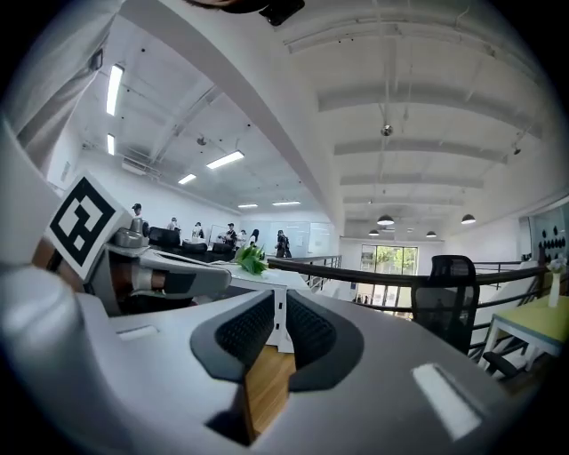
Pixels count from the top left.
Point (x=220, y=185) and point (x=252, y=131) differ in depth, and the closer of them is point (x=252, y=131).
Comparing point (x=389, y=237) with point (x=159, y=202), the object at greater depth is point (x=389, y=237).
The estimated depth of point (x=204, y=180) from the camera is 5.15m.
The camera is separated from point (x=258, y=194) by 6.26m.
The image puts point (x=251, y=299) at a depth of 0.09m.
Measured in 3D, the distance from point (x=389, y=237) to point (x=252, y=131) is 6.22m.
